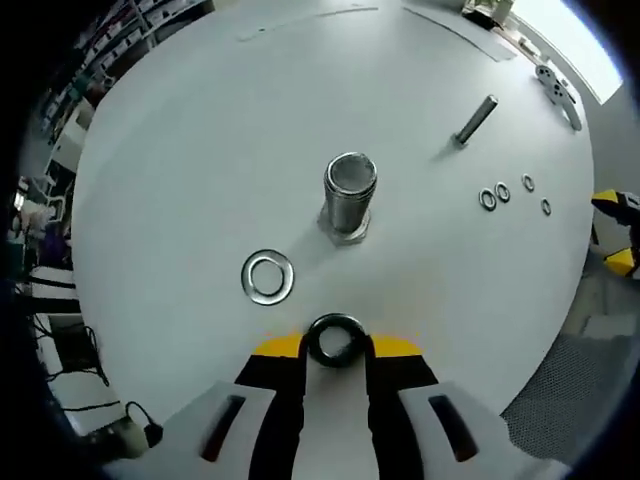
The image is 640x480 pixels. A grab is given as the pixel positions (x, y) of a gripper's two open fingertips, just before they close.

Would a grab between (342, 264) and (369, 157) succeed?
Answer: Yes

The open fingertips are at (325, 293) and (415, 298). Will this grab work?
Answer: No

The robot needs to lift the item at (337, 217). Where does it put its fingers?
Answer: [[311, 182], [380, 234]]

